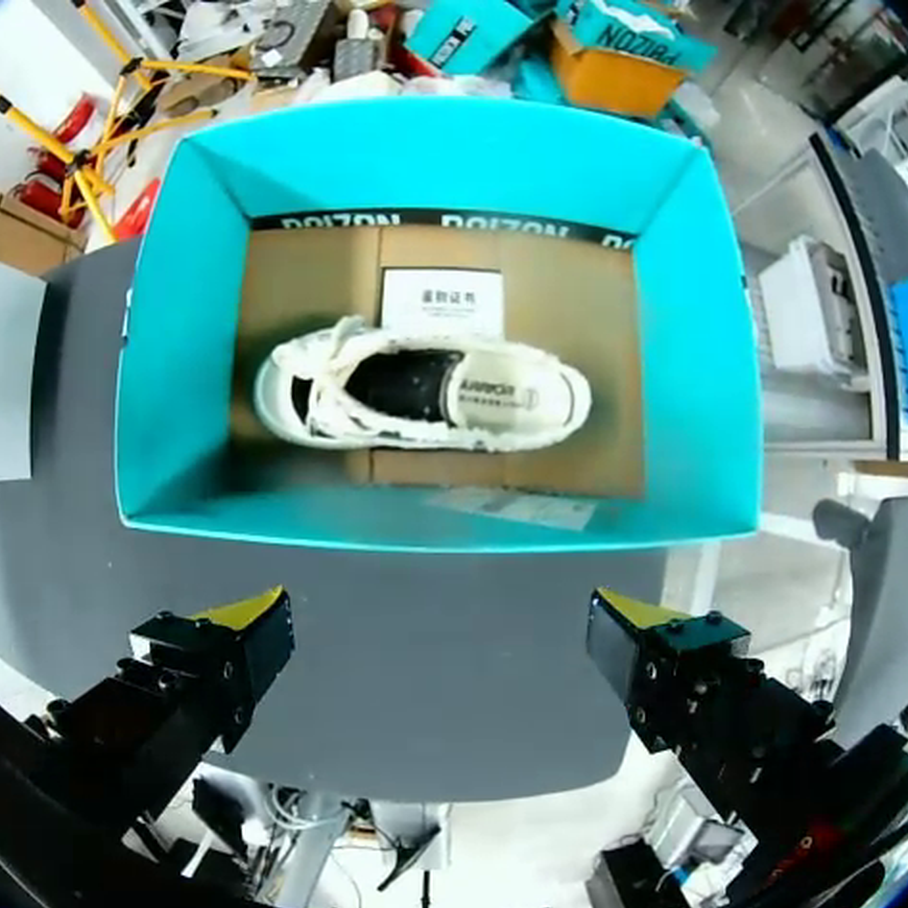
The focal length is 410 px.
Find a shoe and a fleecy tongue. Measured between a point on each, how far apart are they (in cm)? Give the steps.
Shoe: pixel (350, 384), depth ~ 28.5 cm
Fleecy tongue: pixel (494, 392), depth ~ 30.7 cm
Offset in the image plane ~ 10.6 cm
Depth offset = 30.7 - 28.5 = 2.2 cm
Straight-line distance = sqrt(offset in the image plane**2 + depth offset**2) = sqrt(10.6**2 + 2.2**2) = 10.8 cm
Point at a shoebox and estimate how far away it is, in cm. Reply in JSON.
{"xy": [273, 240], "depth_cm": 33.5}
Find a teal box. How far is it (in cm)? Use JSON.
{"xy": [238, 173], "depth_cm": 24.6}
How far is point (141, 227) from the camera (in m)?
0.41
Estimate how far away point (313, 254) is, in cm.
33.8
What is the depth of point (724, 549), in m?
0.49
